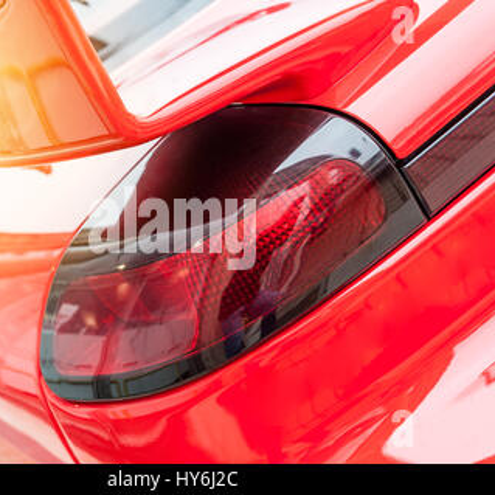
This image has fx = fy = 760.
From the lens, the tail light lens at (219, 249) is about 71 centimeters away.
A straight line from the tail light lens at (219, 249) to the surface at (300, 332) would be 11 centimeters long.
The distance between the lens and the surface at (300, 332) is 73 centimeters.
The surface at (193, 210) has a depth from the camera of 72 centimeters.
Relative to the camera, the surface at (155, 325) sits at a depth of 73 centimeters.
